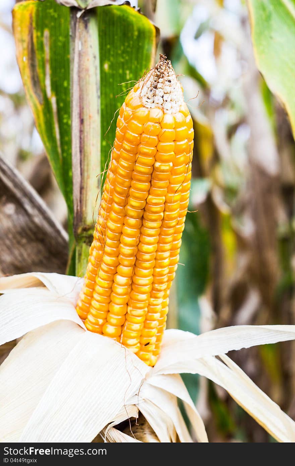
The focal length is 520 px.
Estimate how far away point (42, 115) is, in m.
0.398
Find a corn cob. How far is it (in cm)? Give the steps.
Position in the image: (141, 216)
Edges: (123, 344), (165, 57)
Apparent span = √((165 − 123)² + (344 − 57)²) = 290 px
Actual span ≈ 17.0 cm
Distance from the camera = focal length × actual span ÷ apparent span = 520 × 17.0 ÷ 290 = 30.5 cm
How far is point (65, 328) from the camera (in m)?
0.323
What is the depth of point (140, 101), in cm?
28.6
